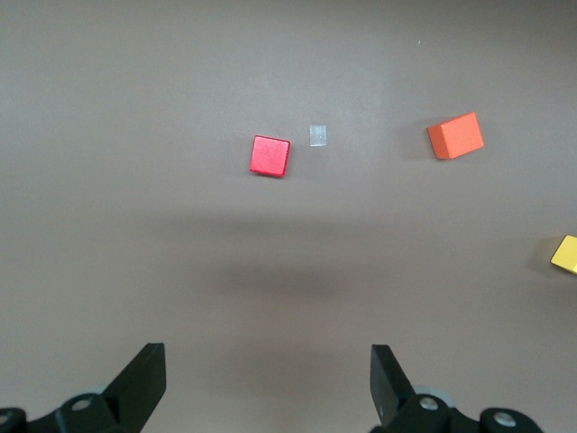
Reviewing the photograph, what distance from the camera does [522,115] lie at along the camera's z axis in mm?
520

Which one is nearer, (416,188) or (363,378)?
(416,188)

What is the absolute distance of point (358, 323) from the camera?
0.574 m

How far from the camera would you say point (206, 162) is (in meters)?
0.527

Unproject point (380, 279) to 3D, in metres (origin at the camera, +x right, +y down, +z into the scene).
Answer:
(0.144, 0.094, 0.561)

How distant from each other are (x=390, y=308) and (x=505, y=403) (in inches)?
10.86

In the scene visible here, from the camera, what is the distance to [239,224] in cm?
54.3

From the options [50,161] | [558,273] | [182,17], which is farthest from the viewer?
[558,273]

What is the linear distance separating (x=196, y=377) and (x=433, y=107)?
1.883 ft

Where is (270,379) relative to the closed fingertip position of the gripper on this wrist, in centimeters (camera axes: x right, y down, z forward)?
(-2.4, 20.7, 42.5)

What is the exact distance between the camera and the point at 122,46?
19.53 inches

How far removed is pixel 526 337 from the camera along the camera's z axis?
1.911ft

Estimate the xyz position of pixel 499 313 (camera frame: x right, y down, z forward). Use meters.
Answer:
(0.344, 0.154, 0.574)

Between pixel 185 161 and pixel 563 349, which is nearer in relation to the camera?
pixel 185 161

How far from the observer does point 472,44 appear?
503 mm

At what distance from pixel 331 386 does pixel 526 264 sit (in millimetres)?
379

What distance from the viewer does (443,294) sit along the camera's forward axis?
567 mm

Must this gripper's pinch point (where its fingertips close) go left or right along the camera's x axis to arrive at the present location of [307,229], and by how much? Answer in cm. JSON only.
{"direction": "right", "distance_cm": 3.6}

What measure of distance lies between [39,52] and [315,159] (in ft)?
1.392

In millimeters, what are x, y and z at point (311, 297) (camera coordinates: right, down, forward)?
(33, 124, 565)

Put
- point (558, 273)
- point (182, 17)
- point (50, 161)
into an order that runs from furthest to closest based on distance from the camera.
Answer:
point (558, 273)
point (50, 161)
point (182, 17)

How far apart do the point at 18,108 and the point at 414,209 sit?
0.611 m

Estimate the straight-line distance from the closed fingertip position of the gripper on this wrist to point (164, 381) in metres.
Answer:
0.049

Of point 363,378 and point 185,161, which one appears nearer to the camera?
point 185,161

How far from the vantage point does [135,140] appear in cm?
51.9

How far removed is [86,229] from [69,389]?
11.08 inches

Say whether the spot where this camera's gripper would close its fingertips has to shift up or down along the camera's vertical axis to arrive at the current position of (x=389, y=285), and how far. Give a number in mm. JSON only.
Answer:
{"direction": "down", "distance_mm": 43}
